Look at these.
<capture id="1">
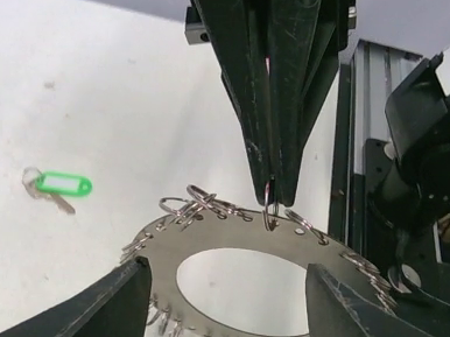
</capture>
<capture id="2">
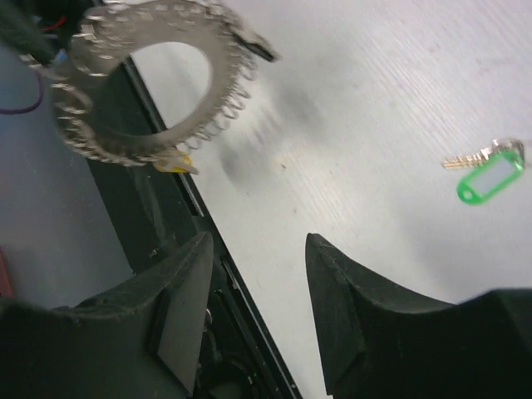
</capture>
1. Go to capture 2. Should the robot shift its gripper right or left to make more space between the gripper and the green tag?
Left
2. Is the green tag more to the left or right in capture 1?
Left
